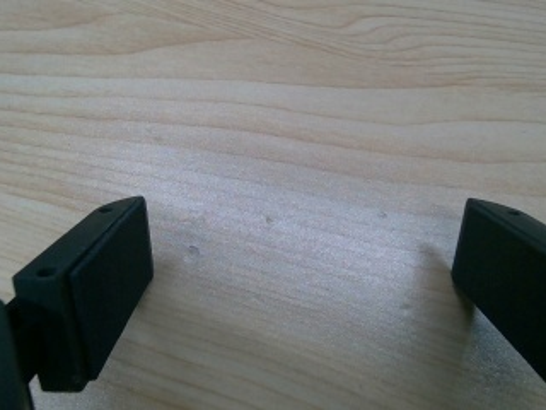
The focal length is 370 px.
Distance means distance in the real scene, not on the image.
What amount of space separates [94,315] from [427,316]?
81 mm

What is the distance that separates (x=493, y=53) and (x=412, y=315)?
10.9 centimetres

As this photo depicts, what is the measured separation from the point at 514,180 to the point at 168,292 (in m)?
0.11

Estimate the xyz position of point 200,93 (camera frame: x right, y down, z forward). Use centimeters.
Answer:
(-2.6, -3.9, 13.0)

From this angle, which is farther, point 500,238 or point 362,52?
point 362,52

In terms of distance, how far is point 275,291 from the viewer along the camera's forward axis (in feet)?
0.33

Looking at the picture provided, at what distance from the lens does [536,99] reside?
0.13m

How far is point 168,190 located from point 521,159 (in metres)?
0.12

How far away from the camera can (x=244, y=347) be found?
0.09 meters

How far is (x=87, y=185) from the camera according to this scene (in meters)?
0.11

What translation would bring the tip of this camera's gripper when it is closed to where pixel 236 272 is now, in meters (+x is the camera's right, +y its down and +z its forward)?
(-0.019, 0.010, -0.009)

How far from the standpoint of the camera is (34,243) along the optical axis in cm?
10.5

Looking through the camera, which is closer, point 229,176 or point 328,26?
point 229,176

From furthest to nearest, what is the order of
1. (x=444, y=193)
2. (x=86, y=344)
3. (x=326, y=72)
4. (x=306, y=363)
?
(x=326, y=72)
(x=444, y=193)
(x=306, y=363)
(x=86, y=344)

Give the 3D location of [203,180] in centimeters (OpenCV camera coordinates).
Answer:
(-2.2, -0.8, 11.5)

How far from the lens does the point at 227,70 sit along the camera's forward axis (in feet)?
0.44

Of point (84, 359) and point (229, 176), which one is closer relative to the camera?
point (84, 359)

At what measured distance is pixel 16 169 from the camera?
0.12 metres

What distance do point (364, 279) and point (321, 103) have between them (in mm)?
63

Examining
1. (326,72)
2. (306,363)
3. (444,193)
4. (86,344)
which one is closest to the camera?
(86,344)

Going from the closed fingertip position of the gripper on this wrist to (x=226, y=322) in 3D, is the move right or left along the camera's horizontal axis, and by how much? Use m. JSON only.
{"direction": "left", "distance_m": 0.021}

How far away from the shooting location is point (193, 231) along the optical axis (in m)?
0.11

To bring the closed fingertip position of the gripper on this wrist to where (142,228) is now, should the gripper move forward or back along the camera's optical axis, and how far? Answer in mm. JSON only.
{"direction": "back", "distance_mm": 25}

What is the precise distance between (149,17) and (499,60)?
5.40 inches

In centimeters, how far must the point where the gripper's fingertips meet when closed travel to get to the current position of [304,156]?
2.6

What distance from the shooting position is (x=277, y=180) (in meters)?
0.12

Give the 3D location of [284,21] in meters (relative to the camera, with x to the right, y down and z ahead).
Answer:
(0.004, -0.073, 0.147)
